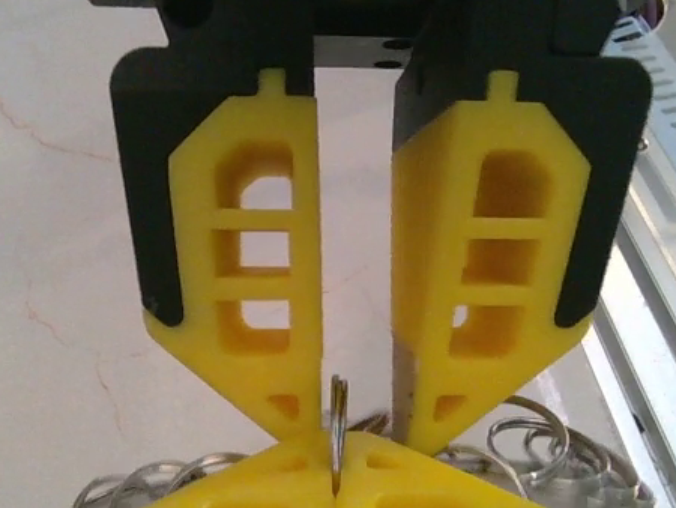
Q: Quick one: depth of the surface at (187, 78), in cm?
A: 7.5
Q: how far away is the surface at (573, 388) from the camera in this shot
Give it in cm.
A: 26.7
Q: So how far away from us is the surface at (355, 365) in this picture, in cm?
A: 27.8
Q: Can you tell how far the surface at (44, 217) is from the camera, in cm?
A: 33.5
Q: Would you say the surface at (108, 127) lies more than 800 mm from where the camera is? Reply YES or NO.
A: NO.
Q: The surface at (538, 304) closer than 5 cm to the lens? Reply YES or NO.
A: NO.
